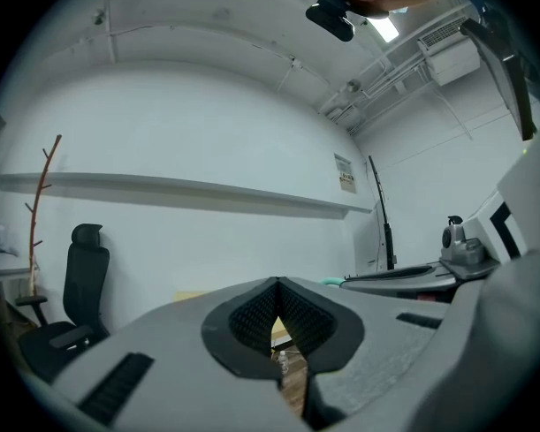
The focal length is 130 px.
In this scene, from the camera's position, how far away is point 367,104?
1.518 m

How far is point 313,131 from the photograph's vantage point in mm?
1514

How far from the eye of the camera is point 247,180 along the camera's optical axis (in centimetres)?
97.5

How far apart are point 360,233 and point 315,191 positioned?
3.203 feet

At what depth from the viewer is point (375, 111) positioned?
1.588 meters

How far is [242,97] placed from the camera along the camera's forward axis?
1111mm

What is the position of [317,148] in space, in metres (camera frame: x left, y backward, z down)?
(-0.578, -1.463, -0.822)

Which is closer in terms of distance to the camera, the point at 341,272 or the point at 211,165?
the point at 211,165

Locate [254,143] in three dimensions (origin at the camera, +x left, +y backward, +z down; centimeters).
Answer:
(14.2, -106.5, -62.7)

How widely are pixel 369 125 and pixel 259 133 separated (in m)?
2.304

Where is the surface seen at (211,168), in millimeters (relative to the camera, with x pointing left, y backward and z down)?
(412, -869, -333)

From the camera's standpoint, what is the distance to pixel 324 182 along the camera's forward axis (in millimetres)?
1383

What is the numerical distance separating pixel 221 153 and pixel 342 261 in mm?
1769

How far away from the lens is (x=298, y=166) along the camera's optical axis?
1.244 metres

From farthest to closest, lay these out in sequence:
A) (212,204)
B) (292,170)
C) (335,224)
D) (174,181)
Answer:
(335,224) → (292,170) → (212,204) → (174,181)

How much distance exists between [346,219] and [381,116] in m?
2.086

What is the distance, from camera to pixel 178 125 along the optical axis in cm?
79.3

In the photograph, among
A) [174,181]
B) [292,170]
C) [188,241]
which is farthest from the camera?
[292,170]

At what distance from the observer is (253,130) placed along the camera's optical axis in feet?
3.569

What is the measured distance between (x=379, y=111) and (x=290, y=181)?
7.638 ft

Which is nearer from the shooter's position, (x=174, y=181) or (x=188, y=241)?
(x=174, y=181)

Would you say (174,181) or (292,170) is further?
(292,170)

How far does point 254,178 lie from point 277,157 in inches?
13.18
